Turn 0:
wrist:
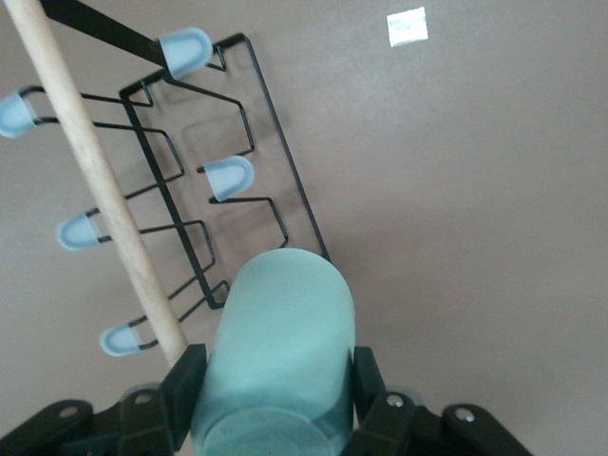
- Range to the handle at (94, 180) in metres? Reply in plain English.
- From the viewpoint of this photo, the handle at (94, 180) is 0.179 metres away.
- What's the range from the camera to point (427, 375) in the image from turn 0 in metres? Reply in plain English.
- The distance from the camera to point (427, 375) in the image from turn 0 is 0.367 metres.
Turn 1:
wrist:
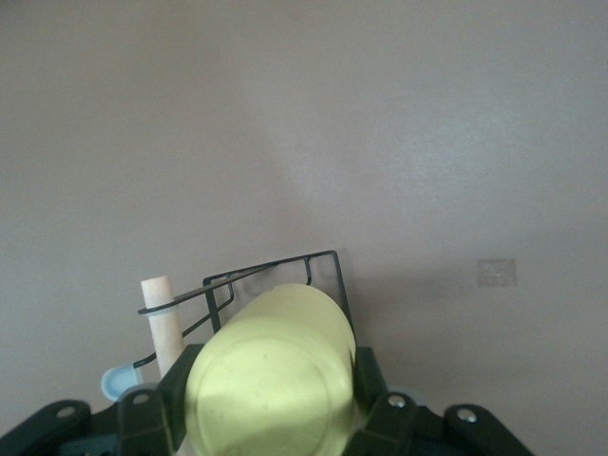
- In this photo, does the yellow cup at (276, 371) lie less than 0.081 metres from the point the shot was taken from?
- No
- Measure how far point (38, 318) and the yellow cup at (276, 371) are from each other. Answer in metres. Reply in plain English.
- Going straight from point (38, 318) to the yellow cup at (276, 371) covers 0.424 metres.
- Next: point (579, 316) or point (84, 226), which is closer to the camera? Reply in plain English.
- Between point (84, 226) and point (579, 316), the nearer to the camera turns out to be point (579, 316).
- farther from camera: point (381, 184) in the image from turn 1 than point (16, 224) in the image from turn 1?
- No
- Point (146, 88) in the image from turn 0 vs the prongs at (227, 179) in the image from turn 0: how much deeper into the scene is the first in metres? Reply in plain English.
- Seen from the camera, point (146, 88) in the image from turn 0 lies further off than the prongs at (227, 179) in the image from turn 0 by about 0.143 metres.
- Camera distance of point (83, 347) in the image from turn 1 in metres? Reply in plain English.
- From the lens, point (83, 347) in the image from turn 1 is about 0.403 metres away.
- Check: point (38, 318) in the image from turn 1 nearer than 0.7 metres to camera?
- Yes
